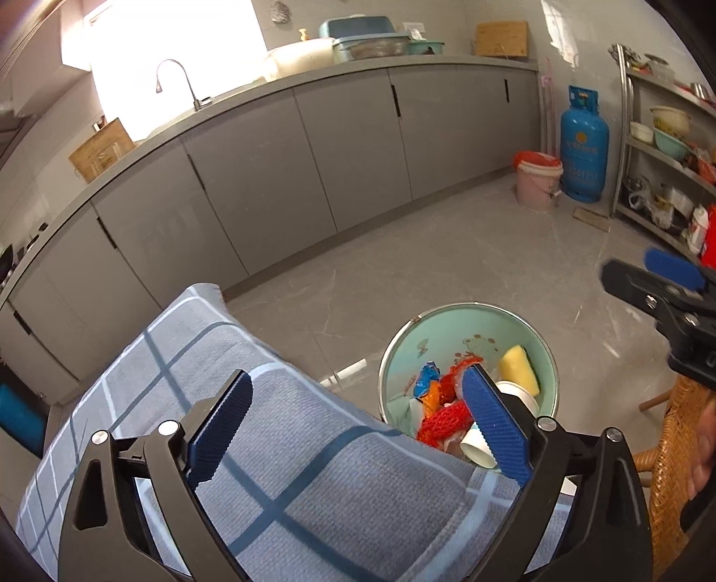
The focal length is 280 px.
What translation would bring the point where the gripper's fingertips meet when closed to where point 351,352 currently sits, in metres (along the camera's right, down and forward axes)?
(-0.011, 0.144, 0.710)

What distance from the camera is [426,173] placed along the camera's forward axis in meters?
1.217

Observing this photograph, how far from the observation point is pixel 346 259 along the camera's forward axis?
1178 millimetres

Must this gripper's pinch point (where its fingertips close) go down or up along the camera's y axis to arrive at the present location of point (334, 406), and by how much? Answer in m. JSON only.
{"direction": "down", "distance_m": 0.056}

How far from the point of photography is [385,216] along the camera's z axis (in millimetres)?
1264

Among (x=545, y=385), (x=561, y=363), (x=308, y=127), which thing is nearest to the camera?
(x=545, y=385)

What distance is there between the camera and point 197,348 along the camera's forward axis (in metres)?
0.271

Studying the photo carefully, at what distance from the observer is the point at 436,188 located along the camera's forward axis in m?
1.293

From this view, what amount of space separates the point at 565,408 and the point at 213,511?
0.778m

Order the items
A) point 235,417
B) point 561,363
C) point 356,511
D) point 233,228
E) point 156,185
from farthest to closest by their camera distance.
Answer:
point 233,228, point 156,185, point 561,363, point 356,511, point 235,417

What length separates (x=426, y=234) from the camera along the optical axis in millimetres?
1184

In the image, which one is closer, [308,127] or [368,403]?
[368,403]

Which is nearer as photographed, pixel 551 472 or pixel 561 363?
pixel 551 472

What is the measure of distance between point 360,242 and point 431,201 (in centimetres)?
44.9

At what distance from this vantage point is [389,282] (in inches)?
40.20

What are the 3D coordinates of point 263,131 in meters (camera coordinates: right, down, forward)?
(-0.321, -0.573, 0.821)

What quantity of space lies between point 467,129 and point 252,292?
1.329 m

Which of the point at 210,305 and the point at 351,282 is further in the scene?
the point at 351,282

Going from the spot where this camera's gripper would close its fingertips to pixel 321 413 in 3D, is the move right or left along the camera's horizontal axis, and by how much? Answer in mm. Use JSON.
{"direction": "left", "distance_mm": 25}

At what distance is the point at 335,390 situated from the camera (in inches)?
29.77

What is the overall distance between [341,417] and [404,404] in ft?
0.795

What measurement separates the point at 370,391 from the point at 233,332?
52.7cm

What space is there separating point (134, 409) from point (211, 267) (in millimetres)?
894

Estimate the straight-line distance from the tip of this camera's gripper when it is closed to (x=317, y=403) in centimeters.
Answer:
9.6

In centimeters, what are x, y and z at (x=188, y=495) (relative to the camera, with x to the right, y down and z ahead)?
(-3.8, 4.6, 4.2)

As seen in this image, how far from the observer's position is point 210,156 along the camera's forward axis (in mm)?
783

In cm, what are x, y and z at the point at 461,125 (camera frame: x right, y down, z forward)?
(53.7, -84.6, 113.0)
